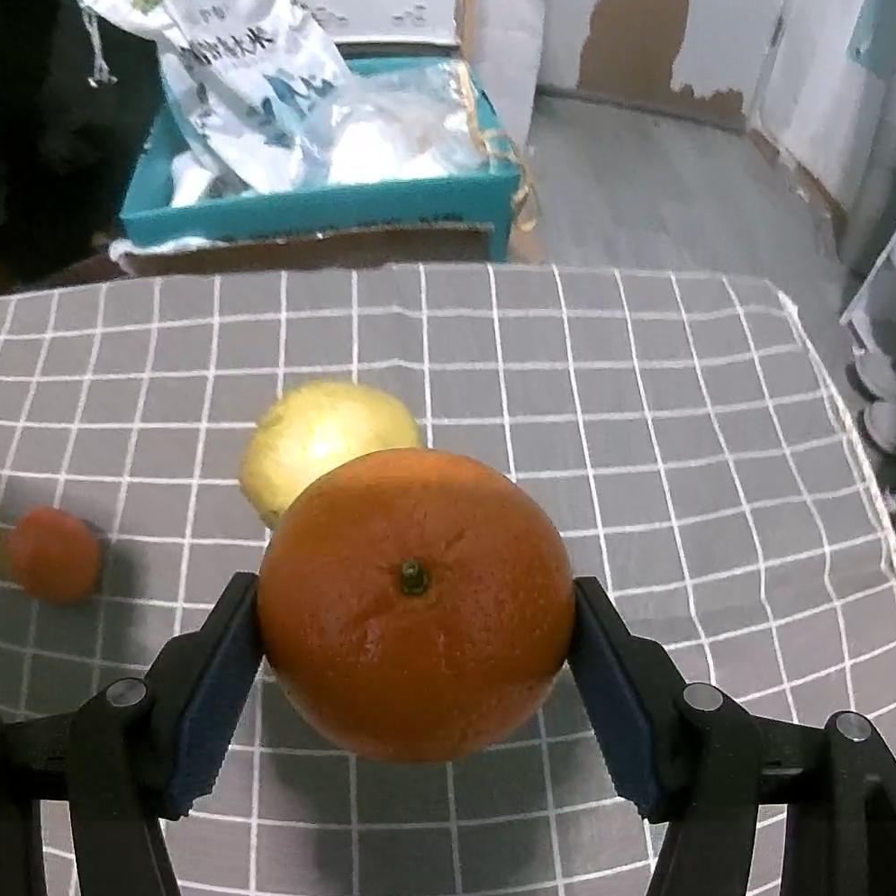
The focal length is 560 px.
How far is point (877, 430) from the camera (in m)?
0.70
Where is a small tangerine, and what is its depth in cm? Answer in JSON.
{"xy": [55, 552], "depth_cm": 20.8}
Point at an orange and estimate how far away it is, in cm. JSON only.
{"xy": [414, 601], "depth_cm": 8.8}
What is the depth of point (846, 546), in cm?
22.5
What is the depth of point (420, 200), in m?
0.43
